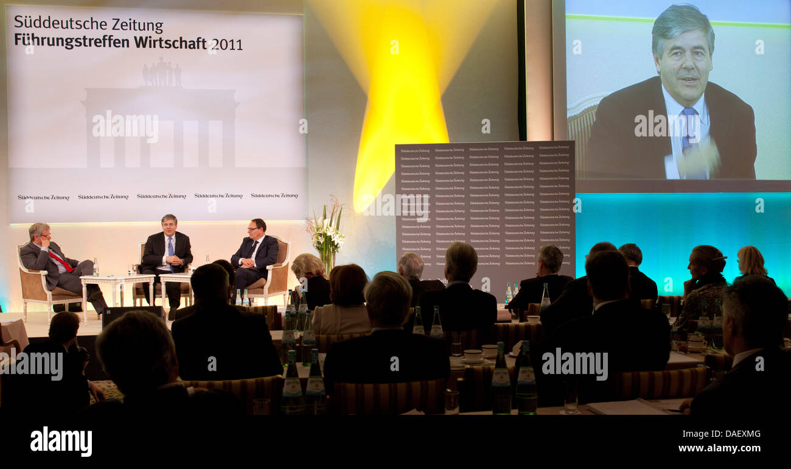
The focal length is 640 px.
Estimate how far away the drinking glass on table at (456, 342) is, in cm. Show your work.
Edges: (457, 331), (456, 356)
Physical size ≈ 13.6 cm
Size in pixels = √((457 - 456)² + (356 - 331)²) = 25 px
Depth = focal length × physical size / size in pixels = 640 × 13.6 / 25 = 348.2 cm
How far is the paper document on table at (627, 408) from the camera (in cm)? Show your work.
Edges: (586, 407), (659, 407)
Physical size ≈ 23.4 cm
Size in pixels = 659 - 586 = 73 px
Depth = focal length × physical size / size in pixels = 640 × 23.4 / 73 = 205.2 cm
